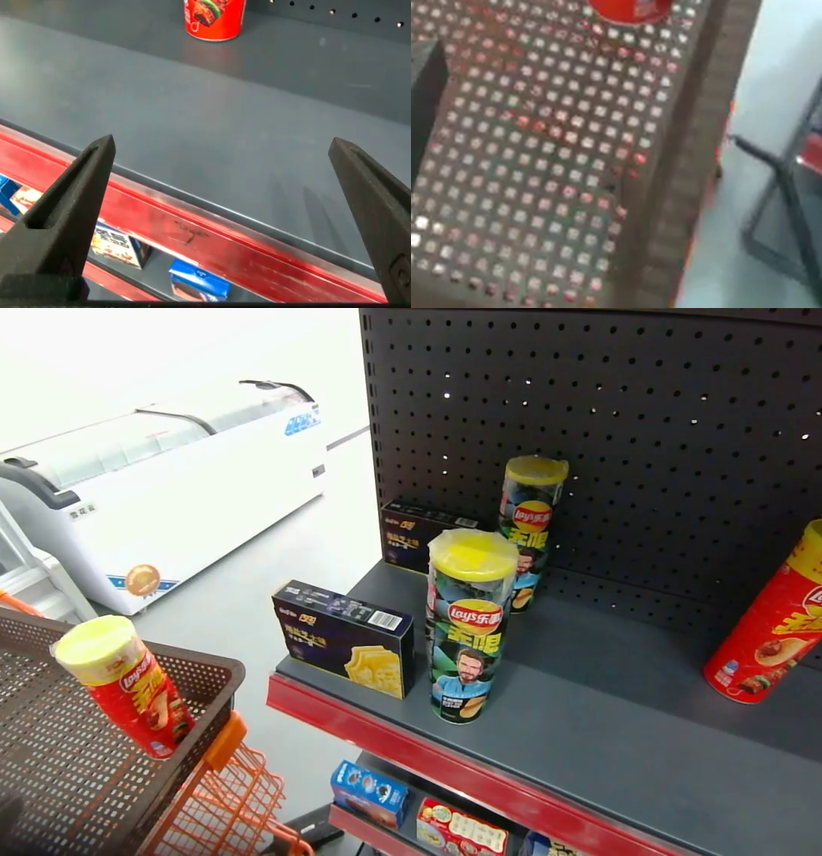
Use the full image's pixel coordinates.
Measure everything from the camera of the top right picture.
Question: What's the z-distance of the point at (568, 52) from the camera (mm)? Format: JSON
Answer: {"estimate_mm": 411}

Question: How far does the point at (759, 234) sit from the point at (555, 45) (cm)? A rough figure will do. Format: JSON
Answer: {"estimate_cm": 76}

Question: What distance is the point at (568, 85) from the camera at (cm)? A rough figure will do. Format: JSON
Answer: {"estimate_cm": 40}

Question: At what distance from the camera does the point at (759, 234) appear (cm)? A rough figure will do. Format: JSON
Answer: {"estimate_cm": 108}

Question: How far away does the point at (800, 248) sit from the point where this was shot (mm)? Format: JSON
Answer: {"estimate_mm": 1067}

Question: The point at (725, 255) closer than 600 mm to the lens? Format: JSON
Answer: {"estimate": false}

